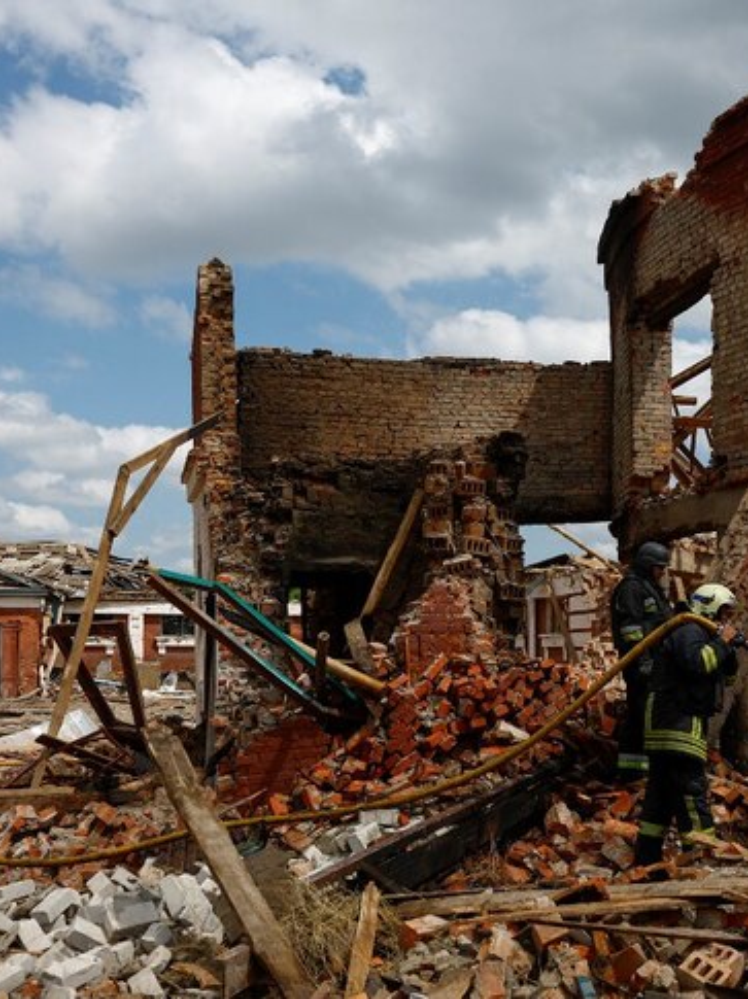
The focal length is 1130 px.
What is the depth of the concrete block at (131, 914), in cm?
587.1
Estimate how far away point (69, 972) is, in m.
5.379
